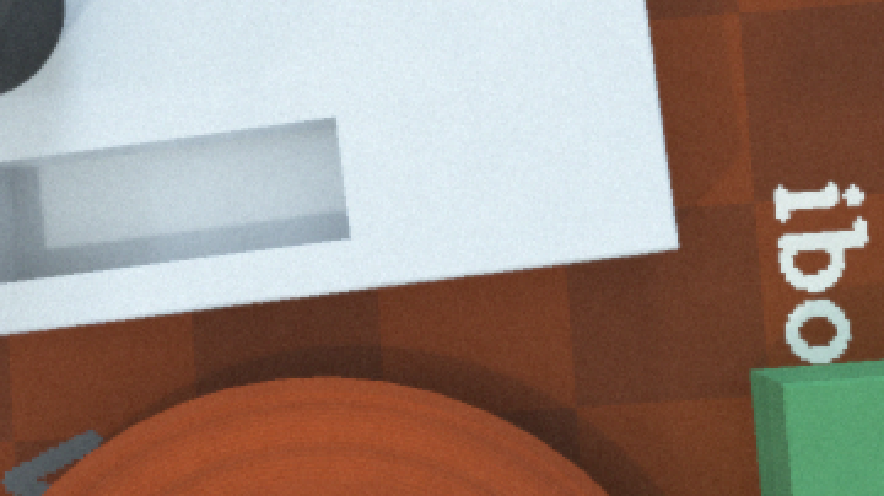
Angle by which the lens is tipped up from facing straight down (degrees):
4°
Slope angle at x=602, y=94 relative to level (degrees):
0°
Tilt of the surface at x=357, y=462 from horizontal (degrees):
24°
